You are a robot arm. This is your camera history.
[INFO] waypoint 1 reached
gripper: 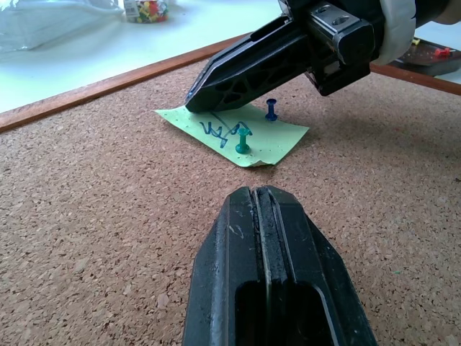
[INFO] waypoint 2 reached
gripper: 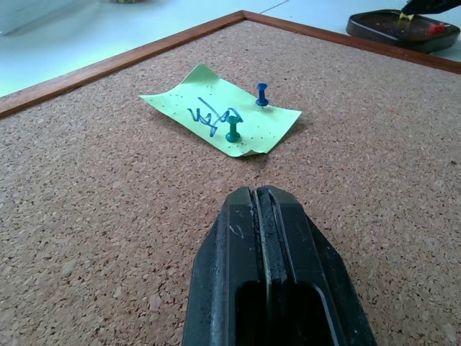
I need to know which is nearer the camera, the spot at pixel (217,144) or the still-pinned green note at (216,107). the spot at pixel (217,144)
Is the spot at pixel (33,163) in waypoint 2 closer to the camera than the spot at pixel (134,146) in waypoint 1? yes
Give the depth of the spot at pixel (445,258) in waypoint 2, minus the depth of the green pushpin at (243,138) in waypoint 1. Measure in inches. -1.8 inches
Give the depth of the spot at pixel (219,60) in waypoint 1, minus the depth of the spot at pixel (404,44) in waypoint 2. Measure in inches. -3.4 inches
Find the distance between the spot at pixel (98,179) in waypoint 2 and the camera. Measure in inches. 4.9 inches
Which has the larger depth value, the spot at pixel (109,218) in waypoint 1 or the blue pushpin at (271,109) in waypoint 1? the blue pushpin at (271,109) in waypoint 1
